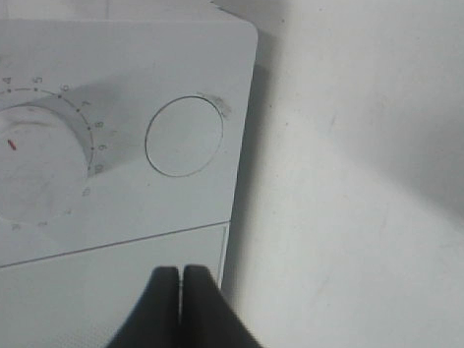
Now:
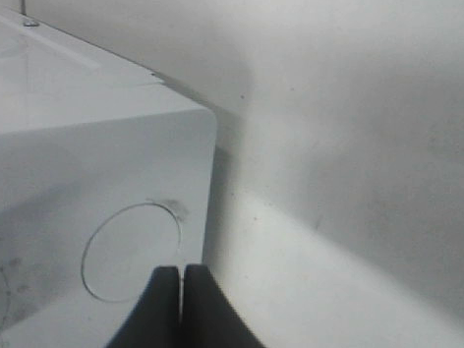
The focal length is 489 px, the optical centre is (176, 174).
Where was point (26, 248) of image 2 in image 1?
[106, 115]
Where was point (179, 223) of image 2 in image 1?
[223, 119]
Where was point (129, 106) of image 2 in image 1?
[190, 17]
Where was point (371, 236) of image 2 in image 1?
[371, 123]
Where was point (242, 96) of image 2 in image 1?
[283, 21]
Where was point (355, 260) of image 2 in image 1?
[358, 144]
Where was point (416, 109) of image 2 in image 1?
[409, 14]
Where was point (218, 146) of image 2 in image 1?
[262, 66]
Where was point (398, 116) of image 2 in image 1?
[397, 21]
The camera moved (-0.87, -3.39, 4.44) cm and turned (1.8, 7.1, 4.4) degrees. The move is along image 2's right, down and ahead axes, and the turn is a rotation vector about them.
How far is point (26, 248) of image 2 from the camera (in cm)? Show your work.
In image 1: (106, 115)
Lens distortion: small
Corrected for the turn = (106, 115) rotated by (-1.8, -7.1, -4.4) degrees = (39, 137)
Shift in y = 137 - 248 = -111 px
Pixels from centre = 137 - 174 = -37 px
Depth = (focal length * move down - pixels from centre * move ahead) / shift = (489 * (-3.39) - (-37) * 4.44) / (-111) = (-1657.71 - (-164.28)) / (-111) = -1493.43 / (-111) = 13.5 cm
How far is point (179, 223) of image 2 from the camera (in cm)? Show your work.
In image 1: (223, 119)
Lens distortion: small
Corrected for the turn = (223, 119) rotated by (-1.8, -7.1, -4.4) degrees = (159, 134)
Shift in y = 134 - 223 = -89 px
Pixels from centre = 134 - 174 = -40 px
Depth = (focal length * move down - pixels from centre * move ahead) / shift = (489 * (-3.39) - (-40) * 4.44) / (-89) = (-1657.71 - (-177.6)) / (-89) = -1480.11 / (-89) = 16.6 cm
